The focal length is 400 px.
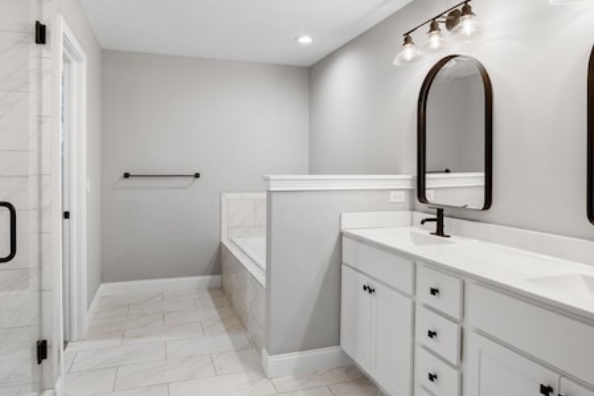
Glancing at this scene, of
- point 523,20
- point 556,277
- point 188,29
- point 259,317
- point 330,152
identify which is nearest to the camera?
point 556,277

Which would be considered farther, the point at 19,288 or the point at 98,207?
the point at 98,207

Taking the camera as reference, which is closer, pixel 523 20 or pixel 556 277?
pixel 556 277

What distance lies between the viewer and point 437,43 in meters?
2.31

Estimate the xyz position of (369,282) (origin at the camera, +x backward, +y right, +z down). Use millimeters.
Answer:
(-2226, 390, 457)

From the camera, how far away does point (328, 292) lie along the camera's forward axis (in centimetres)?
253

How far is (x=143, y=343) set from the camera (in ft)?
9.29

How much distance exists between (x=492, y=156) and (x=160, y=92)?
3088 millimetres

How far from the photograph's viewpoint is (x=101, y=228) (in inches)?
147

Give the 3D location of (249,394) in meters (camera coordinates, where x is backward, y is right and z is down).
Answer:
(-2.27, -0.27, 1.09)

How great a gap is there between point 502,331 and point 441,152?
127 centimetres

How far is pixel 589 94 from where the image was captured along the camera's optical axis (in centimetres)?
163

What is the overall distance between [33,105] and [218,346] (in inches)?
76.3

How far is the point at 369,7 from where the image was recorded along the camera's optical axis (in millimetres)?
2749

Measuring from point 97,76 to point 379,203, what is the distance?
2708mm

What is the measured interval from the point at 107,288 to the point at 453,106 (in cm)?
342

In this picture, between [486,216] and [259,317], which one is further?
[259,317]

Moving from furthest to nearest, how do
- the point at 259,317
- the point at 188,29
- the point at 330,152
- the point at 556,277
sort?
the point at 330,152 → the point at 188,29 → the point at 259,317 → the point at 556,277

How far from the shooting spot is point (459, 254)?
6.00ft

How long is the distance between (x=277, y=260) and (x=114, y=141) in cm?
233

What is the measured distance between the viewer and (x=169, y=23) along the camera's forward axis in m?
3.00

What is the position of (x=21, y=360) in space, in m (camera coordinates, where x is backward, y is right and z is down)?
(-1.84, -1.30, 0.76)

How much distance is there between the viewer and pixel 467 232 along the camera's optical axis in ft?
7.42
